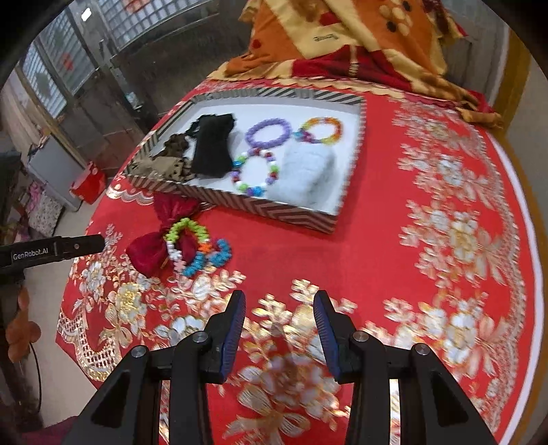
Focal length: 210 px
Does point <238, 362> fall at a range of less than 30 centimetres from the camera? yes
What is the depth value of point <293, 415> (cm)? 13.4 centimetres, roughly.
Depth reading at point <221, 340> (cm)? It's roughly 7.9 centimetres from the lens.
